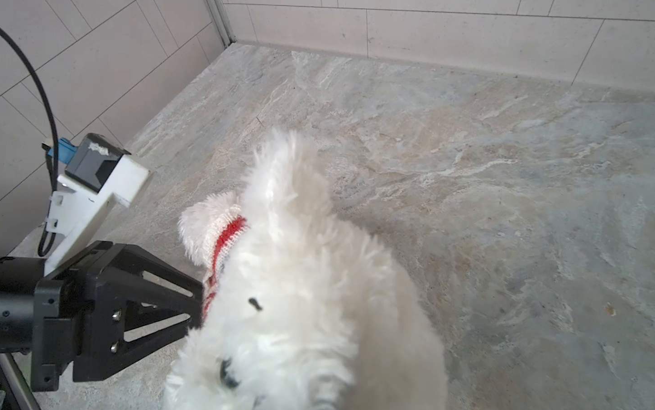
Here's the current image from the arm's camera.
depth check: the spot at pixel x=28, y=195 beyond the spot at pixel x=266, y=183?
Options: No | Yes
Yes
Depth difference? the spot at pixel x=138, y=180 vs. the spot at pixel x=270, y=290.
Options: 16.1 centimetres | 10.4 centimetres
10.4 centimetres
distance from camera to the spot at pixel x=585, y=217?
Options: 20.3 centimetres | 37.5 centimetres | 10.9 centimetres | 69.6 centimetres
37.5 centimetres
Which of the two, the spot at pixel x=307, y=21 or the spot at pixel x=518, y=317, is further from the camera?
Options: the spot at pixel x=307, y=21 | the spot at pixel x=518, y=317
the spot at pixel x=307, y=21
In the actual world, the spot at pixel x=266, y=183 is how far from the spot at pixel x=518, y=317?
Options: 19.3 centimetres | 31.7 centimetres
31.7 centimetres
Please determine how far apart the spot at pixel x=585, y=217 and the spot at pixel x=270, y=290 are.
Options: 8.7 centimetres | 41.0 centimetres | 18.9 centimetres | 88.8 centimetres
41.0 centimetres
